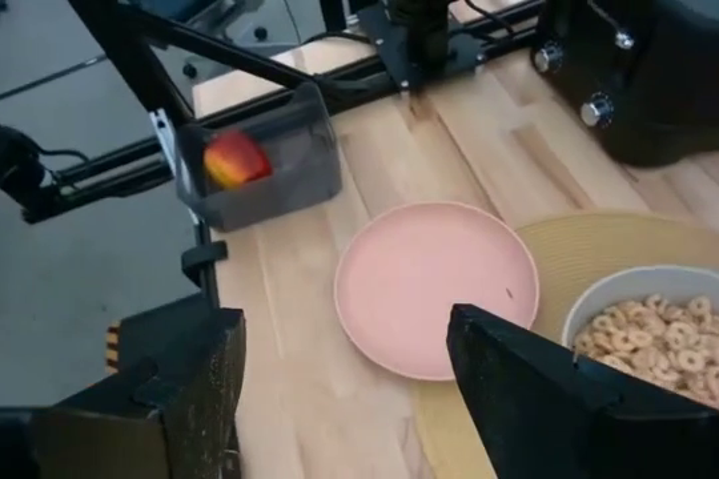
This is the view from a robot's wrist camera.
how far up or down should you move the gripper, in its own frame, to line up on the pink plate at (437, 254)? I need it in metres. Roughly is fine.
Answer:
0.12 metres down
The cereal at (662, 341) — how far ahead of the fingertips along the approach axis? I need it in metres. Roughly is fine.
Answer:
around 0.19 metres
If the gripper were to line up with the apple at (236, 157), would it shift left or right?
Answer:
left
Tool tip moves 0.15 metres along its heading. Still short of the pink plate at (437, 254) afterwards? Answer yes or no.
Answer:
yes
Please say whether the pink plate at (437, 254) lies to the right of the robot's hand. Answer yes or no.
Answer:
yes
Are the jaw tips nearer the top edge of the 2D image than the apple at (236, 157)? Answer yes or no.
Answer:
no
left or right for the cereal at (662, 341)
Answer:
right
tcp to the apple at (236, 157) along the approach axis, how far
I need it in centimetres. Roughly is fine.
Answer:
around 43 centimetres
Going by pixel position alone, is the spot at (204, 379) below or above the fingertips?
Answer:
below
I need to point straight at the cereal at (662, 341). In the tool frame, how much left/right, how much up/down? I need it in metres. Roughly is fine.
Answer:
0.26 metres right and 0.13 metres down
